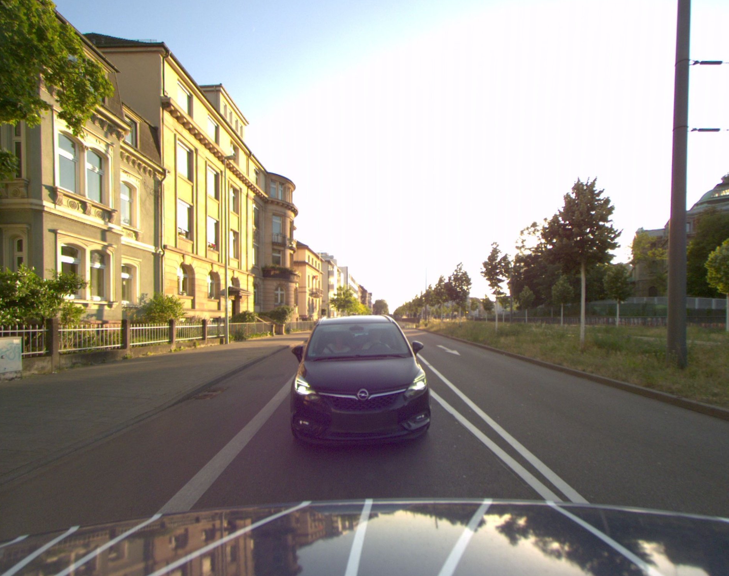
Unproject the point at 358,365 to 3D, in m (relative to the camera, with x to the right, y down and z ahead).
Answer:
(-0.07, 1.10, 4.88)

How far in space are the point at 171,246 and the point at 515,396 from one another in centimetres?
2051

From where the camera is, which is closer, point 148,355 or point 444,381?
point 444,381

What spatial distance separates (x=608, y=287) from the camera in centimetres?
3166

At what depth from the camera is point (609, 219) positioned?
1159cm

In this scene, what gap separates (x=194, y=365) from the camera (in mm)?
11851

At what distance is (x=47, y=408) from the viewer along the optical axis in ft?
20.9

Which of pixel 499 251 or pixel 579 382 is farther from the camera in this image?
pixel 499 251

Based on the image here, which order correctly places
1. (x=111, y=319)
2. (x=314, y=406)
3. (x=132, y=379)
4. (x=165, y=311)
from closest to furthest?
(x=314, y=406) → (x=132, y=379) → (x=111, y=319) → (x=165, y=311)

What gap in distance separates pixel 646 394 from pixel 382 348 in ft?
16.5

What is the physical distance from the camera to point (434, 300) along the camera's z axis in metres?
42.0

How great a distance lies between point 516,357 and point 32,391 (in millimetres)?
13344

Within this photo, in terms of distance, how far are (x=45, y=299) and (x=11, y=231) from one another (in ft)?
17.1

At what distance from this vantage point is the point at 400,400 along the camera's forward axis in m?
3.89

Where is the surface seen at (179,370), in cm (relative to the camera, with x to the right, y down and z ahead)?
(-561, 254, 1062)

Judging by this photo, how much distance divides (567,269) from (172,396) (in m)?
13.2

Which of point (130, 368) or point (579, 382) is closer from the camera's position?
point (579, 382)

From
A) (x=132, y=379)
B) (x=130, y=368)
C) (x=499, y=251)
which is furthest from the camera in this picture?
(x=499, y=251)

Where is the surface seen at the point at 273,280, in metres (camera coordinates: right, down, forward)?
(-9.21, -0.69, 36.37)

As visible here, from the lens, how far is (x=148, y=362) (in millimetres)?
12133

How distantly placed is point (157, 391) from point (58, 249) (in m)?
8.12

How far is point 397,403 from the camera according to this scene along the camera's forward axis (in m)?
3.86

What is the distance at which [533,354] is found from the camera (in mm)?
12964
